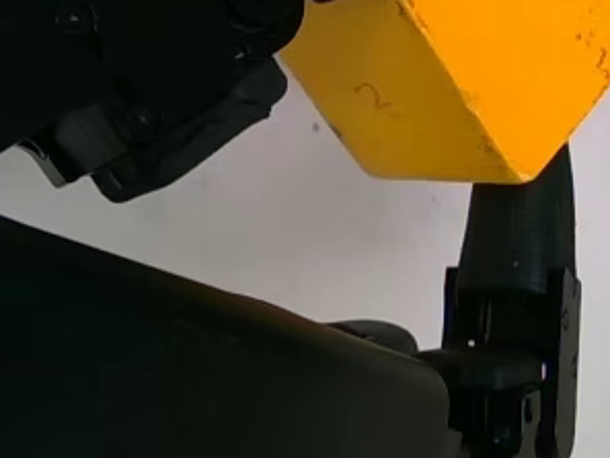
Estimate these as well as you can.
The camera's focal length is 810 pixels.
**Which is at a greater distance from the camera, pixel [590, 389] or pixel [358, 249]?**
pixel [590, 389]

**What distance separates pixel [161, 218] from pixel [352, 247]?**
approximately 3.4in

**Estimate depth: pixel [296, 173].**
approximately 12.3in

